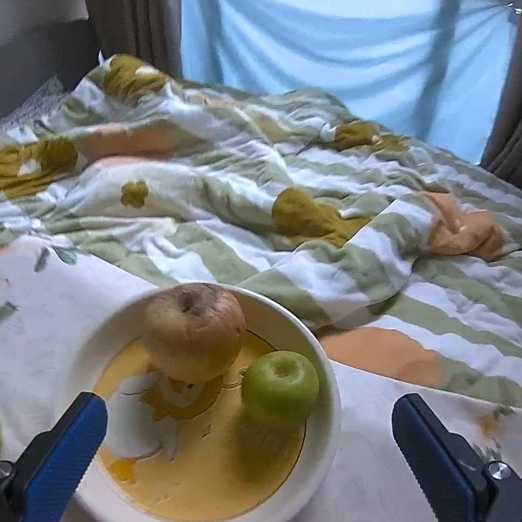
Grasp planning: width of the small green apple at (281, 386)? About 5 cm.
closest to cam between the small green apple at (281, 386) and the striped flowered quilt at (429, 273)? The small green apple.
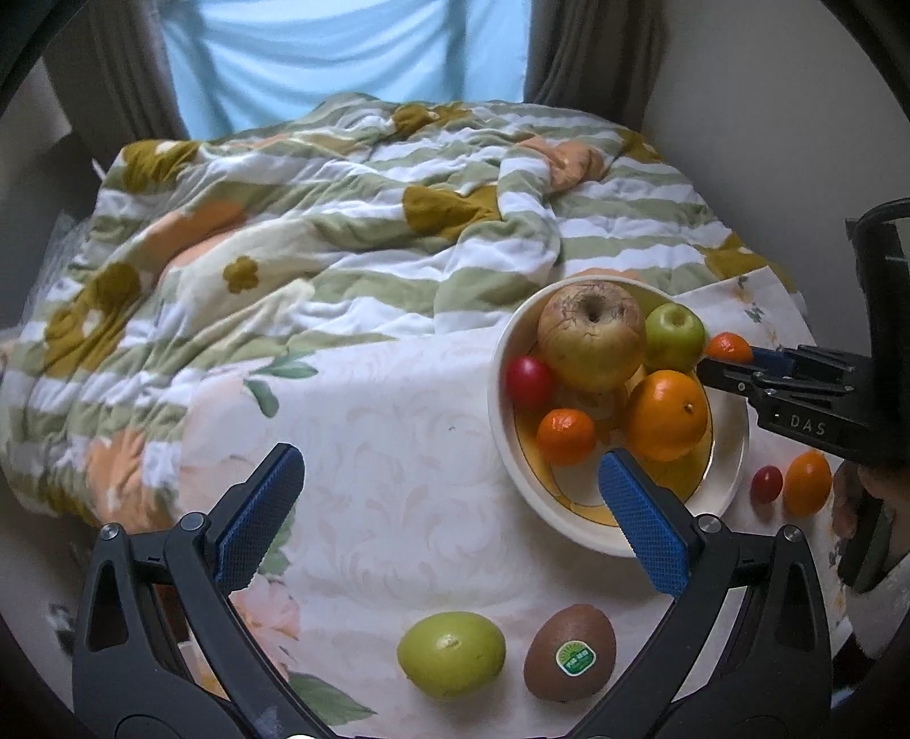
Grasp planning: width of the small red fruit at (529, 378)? About 3 cm.
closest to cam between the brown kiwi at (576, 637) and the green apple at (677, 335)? The brown kiwi.
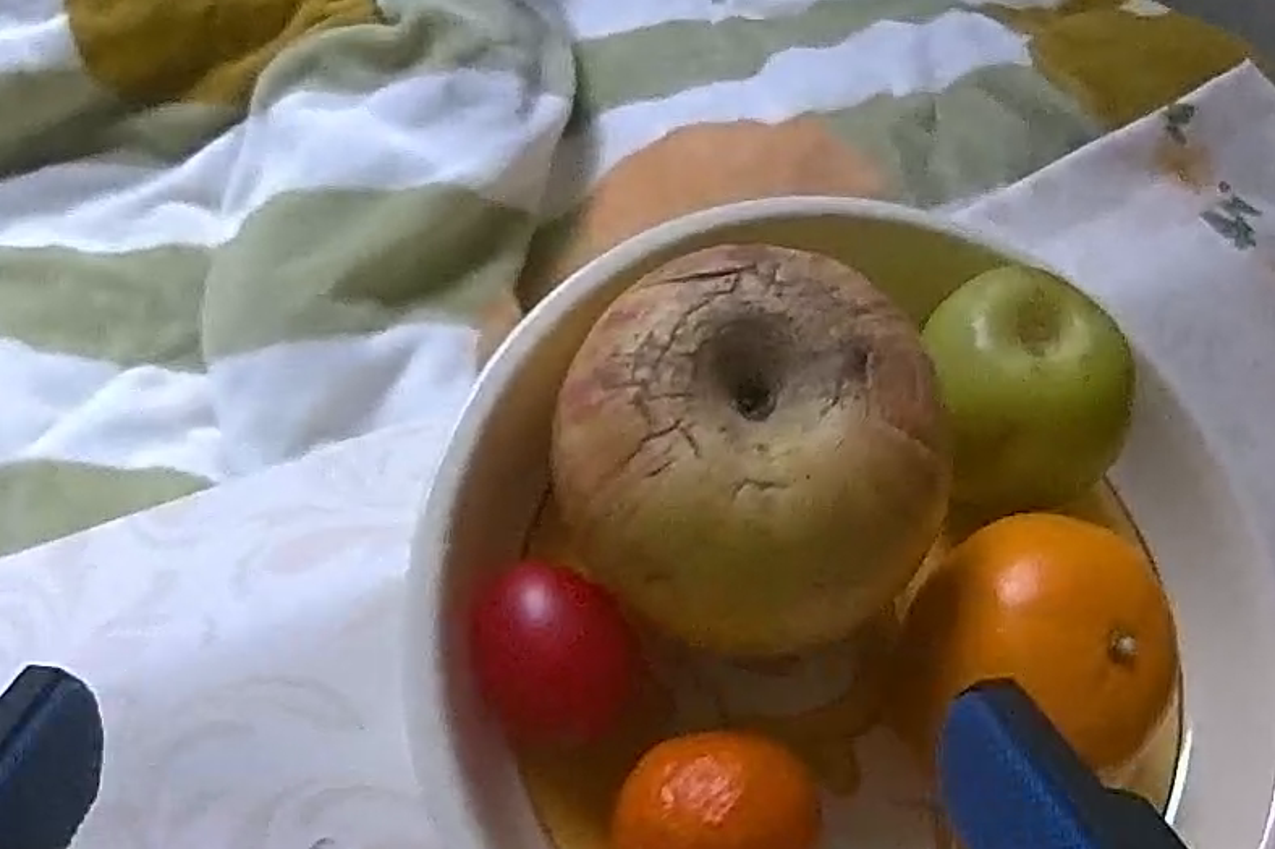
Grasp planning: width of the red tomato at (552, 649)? About 3 cm.
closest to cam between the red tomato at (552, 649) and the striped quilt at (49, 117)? The red tomato.
